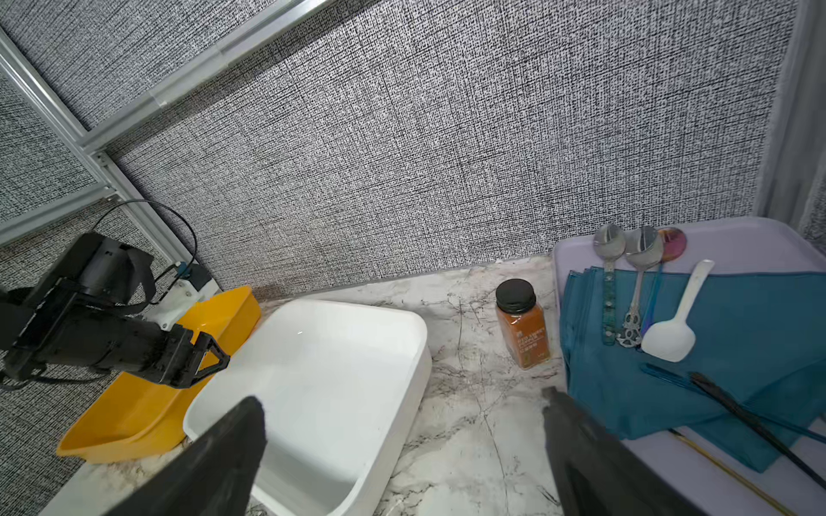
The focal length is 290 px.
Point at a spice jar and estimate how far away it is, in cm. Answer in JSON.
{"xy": [520, 314], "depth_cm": 33.0}
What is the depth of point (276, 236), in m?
0.740
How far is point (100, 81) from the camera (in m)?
0.608
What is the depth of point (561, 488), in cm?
8.8
